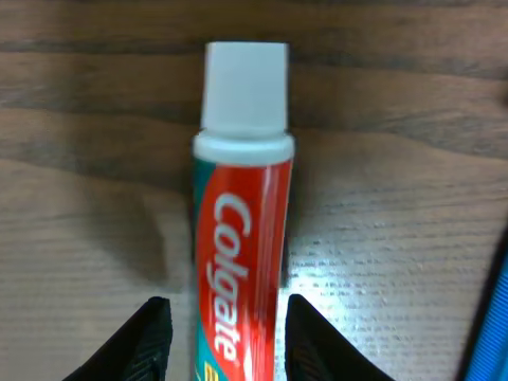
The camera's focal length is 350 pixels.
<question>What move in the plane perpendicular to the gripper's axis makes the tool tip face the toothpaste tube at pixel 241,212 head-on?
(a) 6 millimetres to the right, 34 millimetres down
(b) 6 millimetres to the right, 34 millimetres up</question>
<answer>(b)</answer>
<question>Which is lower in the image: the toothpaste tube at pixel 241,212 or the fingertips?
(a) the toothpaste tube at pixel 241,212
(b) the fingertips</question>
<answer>(b)</answer>
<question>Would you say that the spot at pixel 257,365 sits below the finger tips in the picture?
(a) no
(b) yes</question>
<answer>(b)</answer>
